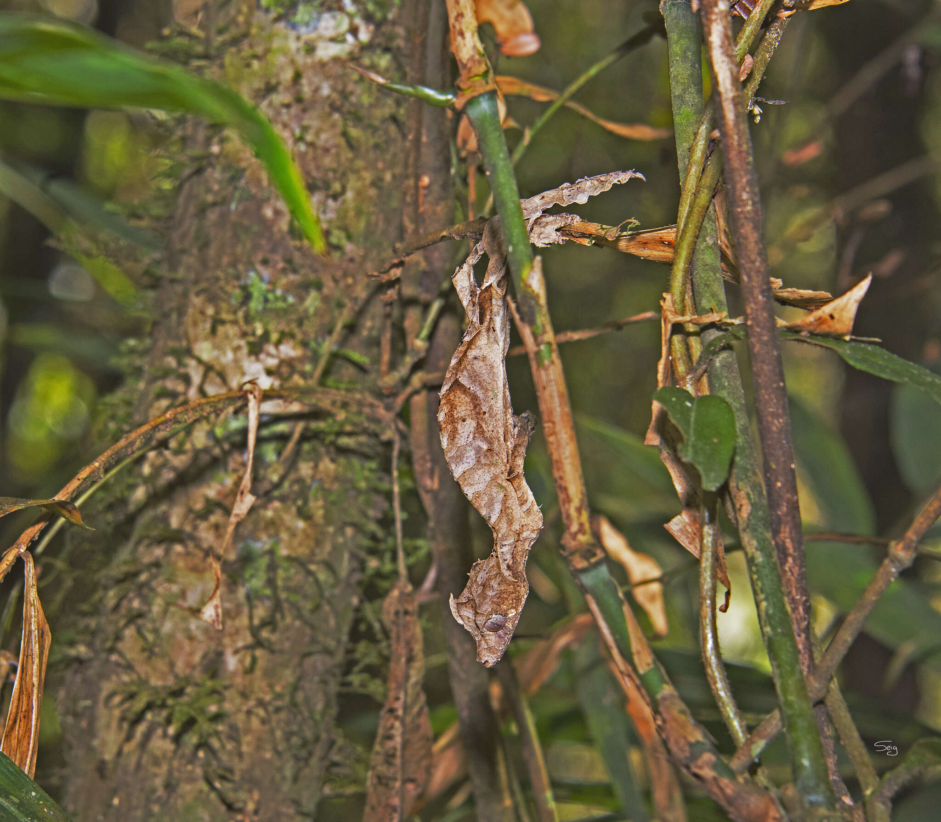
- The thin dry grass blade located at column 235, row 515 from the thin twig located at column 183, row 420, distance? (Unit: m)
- approx. 0.020 m
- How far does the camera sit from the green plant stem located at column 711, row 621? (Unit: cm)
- approx. 13.0 cm
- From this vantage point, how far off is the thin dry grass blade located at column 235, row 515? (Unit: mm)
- approx. 167 mm
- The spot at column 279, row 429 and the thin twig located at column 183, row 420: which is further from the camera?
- the spot at column 279, row 429
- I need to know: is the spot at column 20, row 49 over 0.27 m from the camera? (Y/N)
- N
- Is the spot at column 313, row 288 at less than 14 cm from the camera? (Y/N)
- N
